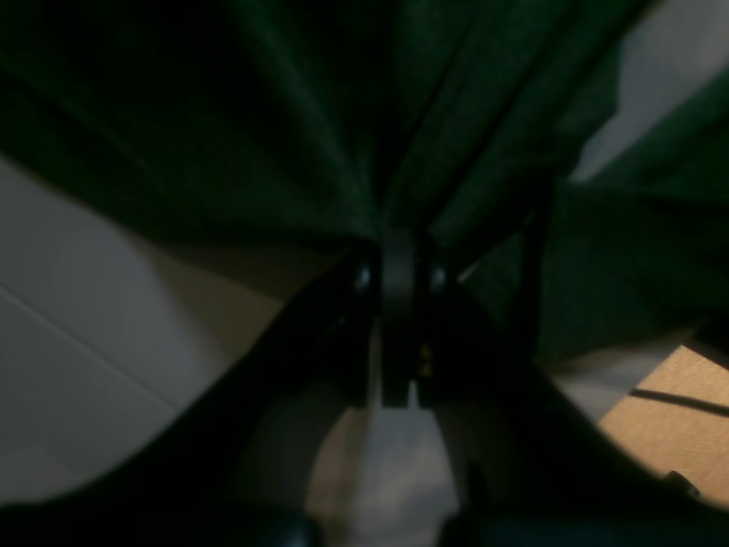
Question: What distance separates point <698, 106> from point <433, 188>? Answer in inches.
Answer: 3.4 inches

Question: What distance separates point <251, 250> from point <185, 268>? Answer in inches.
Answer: 0.9 inches

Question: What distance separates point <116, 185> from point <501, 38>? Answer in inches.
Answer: 4.5 inches

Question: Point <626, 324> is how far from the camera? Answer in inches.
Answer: 4.9 inches

